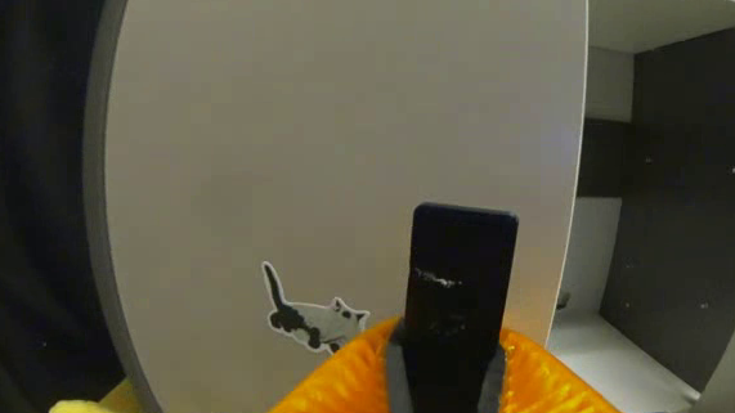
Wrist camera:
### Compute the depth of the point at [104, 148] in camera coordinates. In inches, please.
8.3 inches

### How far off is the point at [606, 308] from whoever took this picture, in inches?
20.7 inches

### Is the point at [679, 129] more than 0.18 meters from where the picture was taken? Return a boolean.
true

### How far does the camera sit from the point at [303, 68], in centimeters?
16.0 centimeters

